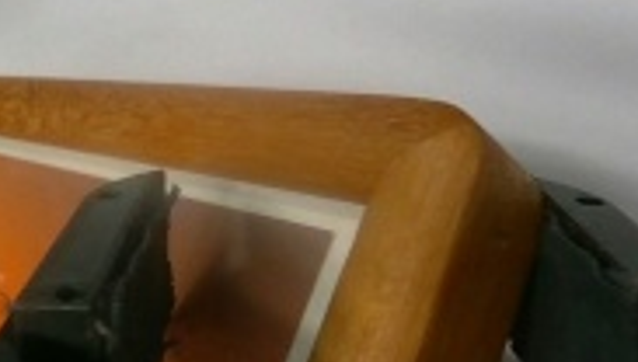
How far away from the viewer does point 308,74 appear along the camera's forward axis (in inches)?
7.01

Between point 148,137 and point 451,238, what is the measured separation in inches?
2.46

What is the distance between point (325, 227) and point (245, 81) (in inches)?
3.93

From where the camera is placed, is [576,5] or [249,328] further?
[576,5]

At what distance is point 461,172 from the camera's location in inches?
3.29

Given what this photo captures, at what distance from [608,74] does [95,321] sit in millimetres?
116

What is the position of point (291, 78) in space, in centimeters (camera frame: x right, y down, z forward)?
(-0.7, -2.4, 18.0)

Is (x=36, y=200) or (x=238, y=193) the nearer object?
(x=238, y=193)

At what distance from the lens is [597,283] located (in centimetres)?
8.0

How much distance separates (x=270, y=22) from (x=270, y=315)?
4.44 inches

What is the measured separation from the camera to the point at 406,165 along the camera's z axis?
0.086m

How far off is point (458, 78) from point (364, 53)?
24 millimetres

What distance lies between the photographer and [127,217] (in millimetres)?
87

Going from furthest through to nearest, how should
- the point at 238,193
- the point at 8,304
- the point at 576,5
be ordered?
the point at 576,5, the point at 8,304, the point at 238,193

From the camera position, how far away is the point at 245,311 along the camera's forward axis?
0.093 metres

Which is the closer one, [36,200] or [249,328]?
[249,328]

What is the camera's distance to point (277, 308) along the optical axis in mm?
91

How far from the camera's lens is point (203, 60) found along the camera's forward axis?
0.633ft

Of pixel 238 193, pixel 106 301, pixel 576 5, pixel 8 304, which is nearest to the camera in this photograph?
pixel 106 301

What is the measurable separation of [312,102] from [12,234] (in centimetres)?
8.1

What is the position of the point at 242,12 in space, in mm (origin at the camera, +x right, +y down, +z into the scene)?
(-20, -43, 194)

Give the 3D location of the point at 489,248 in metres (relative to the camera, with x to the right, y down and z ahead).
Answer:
(0.019, 0.008, 0.086)

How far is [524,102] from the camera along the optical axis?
15.4 centimetres
